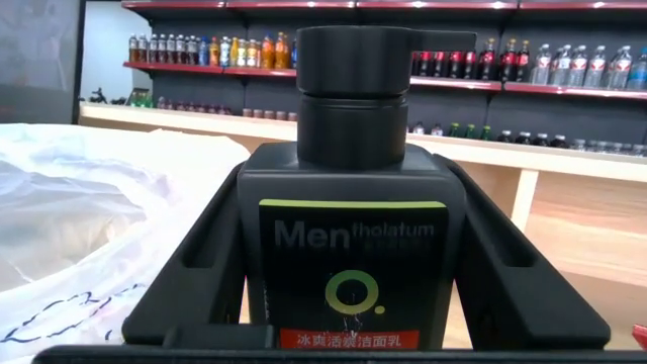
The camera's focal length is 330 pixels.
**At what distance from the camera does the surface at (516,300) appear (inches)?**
2.6 inches

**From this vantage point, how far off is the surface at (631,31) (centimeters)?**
156.1 centimeters

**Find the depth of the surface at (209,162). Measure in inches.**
15.3 inches

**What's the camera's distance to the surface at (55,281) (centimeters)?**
21.2 centimeters

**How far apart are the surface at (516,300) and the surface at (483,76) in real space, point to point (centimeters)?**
190.2 centimeters

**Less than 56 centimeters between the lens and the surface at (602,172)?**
yes

